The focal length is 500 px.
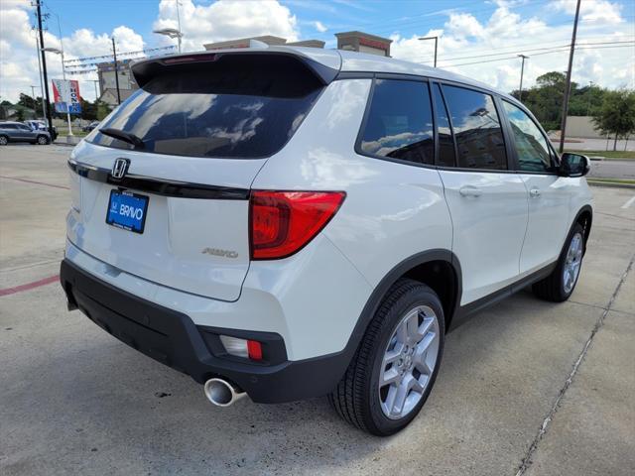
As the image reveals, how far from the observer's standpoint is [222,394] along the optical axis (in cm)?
207

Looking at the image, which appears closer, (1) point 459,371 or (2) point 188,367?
(2) point 188,367

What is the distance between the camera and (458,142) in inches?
112

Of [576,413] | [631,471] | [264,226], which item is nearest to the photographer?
[264,226]

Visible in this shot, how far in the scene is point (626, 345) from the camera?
12.3 feet

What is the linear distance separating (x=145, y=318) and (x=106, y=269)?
41 centimetres

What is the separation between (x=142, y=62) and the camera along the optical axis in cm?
267

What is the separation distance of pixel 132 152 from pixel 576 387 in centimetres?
290

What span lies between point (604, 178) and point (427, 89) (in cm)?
1712

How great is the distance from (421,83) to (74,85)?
37959 mm

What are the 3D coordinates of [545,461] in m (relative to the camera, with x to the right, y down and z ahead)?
(1.09, 1.07, 2.42)

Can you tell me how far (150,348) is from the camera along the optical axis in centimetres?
217

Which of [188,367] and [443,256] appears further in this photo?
[443,256]

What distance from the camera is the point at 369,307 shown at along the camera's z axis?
2.16m

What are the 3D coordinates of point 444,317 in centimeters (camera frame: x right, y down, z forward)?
(74, 46, 293)

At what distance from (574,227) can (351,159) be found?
10.4ft

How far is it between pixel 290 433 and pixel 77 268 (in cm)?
135

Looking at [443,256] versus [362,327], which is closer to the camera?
[362,327]

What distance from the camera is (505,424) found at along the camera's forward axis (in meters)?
2.70

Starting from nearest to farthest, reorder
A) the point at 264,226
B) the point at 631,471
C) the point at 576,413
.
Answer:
the point at 264,226
the point at 631,471
the point at 576,413

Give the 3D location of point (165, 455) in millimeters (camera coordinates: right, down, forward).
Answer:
(-715, 1023, 2369)

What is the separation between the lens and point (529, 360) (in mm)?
3479

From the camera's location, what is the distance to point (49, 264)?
5.20 m
